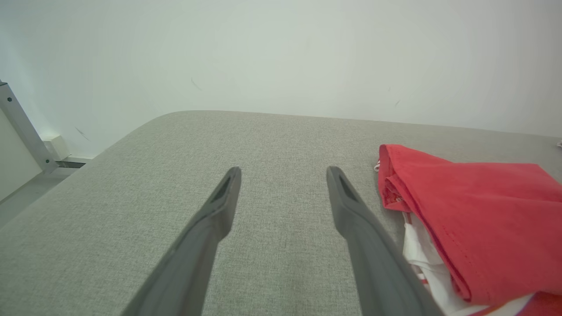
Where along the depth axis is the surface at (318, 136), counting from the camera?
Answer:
~368 mm
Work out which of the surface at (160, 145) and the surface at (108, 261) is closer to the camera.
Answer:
the surface at (108, 261)
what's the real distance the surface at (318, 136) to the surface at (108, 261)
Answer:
~320 mm
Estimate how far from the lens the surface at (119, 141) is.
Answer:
~374 mm
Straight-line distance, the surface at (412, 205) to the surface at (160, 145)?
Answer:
~365 mm
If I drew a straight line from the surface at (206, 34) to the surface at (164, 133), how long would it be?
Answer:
~330 mm
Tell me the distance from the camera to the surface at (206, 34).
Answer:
~547 mm
